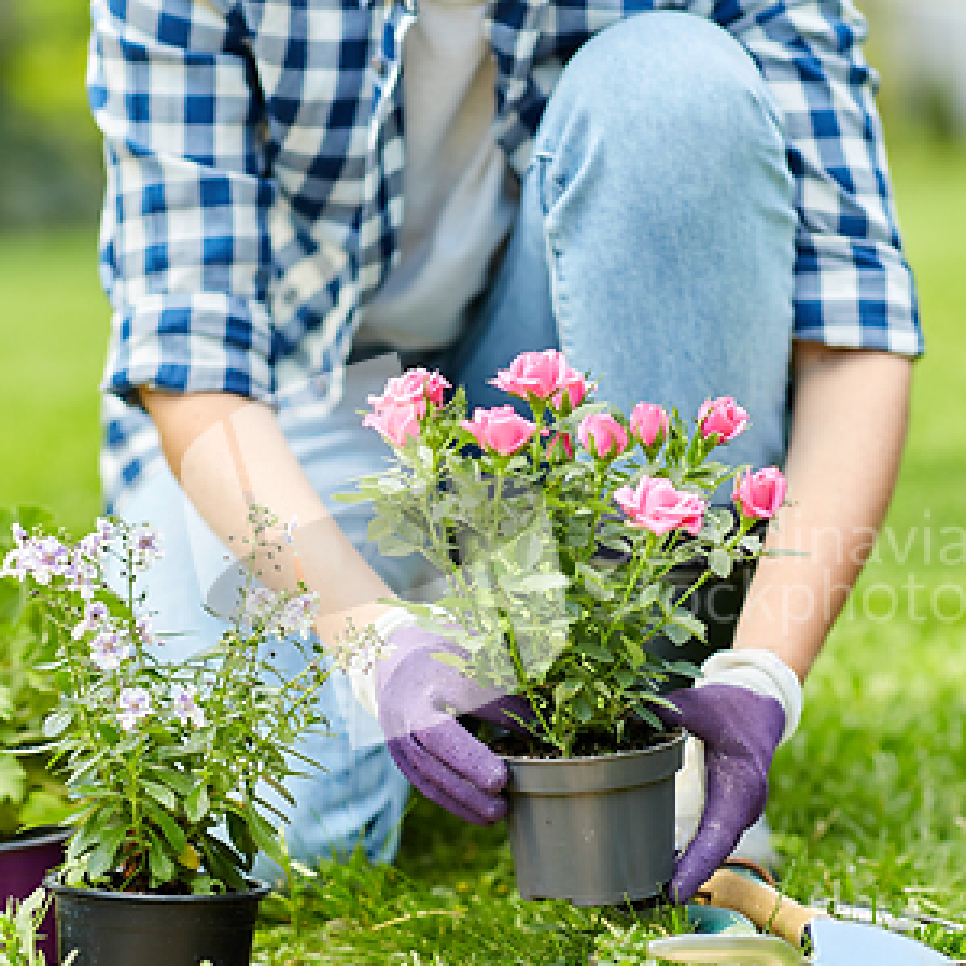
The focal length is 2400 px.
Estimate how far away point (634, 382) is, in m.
1.713
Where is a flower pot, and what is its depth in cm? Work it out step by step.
Location: (150, 948)
Edges: (72, 964), (253, 925)
Size in pixels = sqrt((253 - 72)^2 + (964 - 925)^2) = 185 px
True size: about 11.4 cm
Depth = focal length * true size / size in pixels = 2400 * 11.4 / 185 = 147.9 cm
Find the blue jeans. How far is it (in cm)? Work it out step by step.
Location: (579, 285)
Edges: (256, 867), (760, 79)
Size in pixels = sqrt((760 - 256)^2 + (867 - 79)^2) = 935 px
True size: about 67.3 cm
Depth = focal length * true size / size in pixels = 2400 * 67.3 / 935 = 172.7 cm
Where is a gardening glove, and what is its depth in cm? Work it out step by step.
Location: (728, 754)
Edges: (680, 903), (757, 651)
Size in pixels = sqrt((757 - 680)^2 + (903 - 651)^2) = 264 px
True size: about 17.2 cm
Depth = focal length * true size / size in pixels = 2400 * 17.2 / 264 = 156.4 cm
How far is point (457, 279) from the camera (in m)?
1.910
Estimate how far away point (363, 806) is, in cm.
187.0
